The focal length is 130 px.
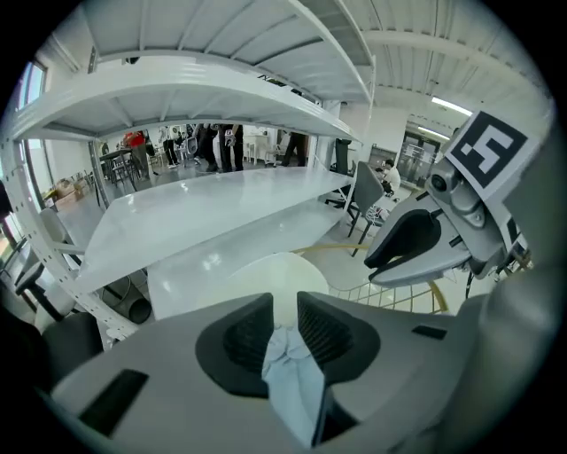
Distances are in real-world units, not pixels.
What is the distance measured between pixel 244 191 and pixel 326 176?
0.851 meters

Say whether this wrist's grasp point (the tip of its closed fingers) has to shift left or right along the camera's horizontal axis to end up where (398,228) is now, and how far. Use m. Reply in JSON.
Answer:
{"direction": "right", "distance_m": 0.124}

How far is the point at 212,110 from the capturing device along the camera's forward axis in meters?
0.448

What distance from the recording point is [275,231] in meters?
1.067

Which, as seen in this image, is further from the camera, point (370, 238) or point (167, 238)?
point (370, 238)

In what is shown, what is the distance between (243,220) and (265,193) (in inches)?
8.14

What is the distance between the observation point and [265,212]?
49.4cm

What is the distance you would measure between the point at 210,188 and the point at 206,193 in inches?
2.93

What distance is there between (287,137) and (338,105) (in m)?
2.082

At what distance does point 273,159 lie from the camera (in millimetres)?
3293

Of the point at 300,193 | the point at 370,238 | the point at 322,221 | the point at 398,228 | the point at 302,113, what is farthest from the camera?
the point at 370,238

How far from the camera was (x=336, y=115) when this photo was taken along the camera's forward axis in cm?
129.5

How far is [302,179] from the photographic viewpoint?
0.921 m

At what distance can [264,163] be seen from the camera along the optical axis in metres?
3.405

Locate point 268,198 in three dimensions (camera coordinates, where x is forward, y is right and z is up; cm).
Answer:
(54.6, -5.4, 11.2)

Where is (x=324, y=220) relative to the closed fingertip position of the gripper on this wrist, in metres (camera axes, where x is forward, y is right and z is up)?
(1.210, 0.427, 0.101)

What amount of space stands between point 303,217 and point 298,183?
1.854 ft

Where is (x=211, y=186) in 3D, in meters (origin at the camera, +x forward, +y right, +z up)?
(0.611, -0.354, 0.193)

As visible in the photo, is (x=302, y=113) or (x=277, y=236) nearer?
(x=302, y=113)

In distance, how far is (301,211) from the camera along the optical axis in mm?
1433

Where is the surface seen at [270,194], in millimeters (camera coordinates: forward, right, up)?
(582, -50, 135)

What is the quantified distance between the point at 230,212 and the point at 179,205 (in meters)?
0.217

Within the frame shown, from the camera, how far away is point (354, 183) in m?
1.359

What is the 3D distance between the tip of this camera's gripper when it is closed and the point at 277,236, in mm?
914

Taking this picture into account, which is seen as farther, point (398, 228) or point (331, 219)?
point (331, 219)

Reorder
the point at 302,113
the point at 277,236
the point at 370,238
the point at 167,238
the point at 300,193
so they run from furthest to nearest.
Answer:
the point at 370,238 → the point at 277,236 → the point at 300,193 → the point at 302,113 → the point at 167,238

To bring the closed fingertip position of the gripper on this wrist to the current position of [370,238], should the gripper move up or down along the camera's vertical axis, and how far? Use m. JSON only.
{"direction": "down", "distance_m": 0.113}
